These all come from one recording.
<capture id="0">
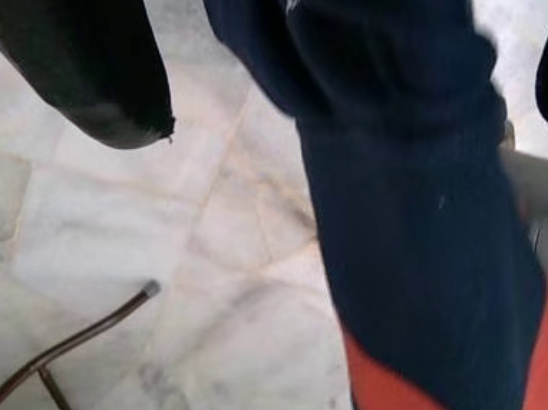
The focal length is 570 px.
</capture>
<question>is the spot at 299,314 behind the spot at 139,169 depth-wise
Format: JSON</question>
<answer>{"result": true}</answer>
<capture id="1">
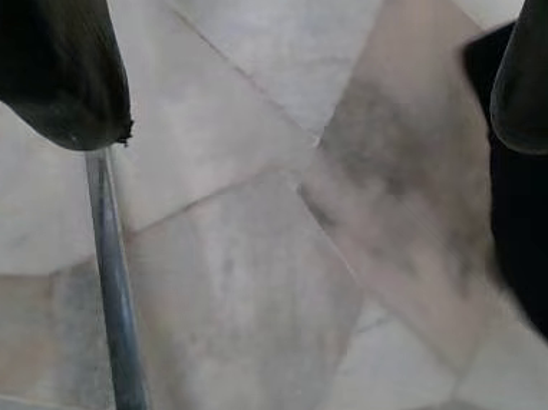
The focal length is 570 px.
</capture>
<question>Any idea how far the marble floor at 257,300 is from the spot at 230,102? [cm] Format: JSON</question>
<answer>{"result_cm": 22.1}</answer>
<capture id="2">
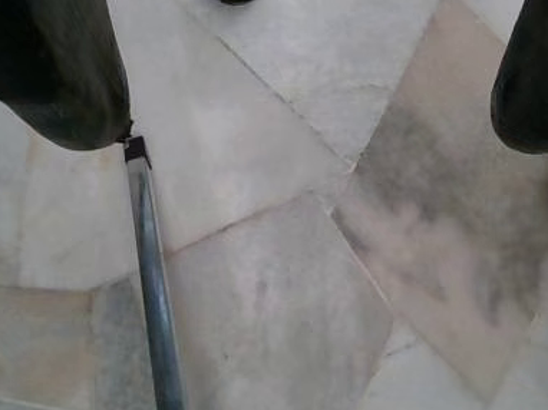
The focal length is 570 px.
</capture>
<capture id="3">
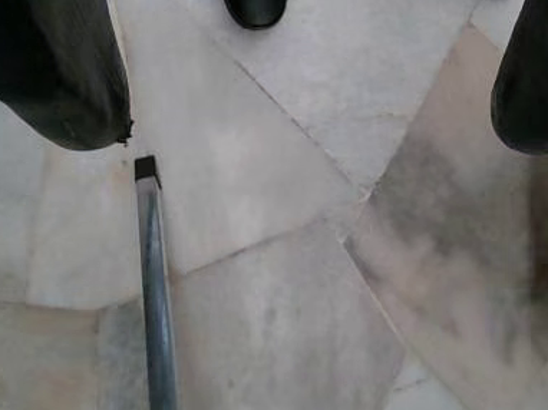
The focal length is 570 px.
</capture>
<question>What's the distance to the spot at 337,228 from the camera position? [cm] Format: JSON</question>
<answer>{"result_cm": 63.6}</answer>
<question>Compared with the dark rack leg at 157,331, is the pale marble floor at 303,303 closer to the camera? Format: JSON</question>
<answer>{"result": false}</answer>
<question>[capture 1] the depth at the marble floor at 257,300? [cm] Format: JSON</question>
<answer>{"result_cm": 64.3}</answer>
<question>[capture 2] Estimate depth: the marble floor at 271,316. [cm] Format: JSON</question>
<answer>{"result_cm": 64.8}</answer>
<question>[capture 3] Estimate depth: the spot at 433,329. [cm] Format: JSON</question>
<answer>{"result_cm": 66.4}</answer>
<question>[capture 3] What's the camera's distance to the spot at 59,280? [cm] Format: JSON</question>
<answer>{"result_cm": 62.3}</answer>
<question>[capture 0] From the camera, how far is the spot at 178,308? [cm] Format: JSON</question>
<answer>{"result_cm": 108.3}</answer>
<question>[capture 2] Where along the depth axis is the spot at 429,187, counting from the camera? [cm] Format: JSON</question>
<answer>{"result_cm": 64.7}</answer>
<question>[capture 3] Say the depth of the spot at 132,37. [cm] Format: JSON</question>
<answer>{"result_cm": 59.1}</answer>
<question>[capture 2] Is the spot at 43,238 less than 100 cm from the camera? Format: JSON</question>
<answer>{"result": true}</answer>
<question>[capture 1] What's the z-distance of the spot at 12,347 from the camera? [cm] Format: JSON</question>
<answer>{"result_cm": 61.3}</answer>
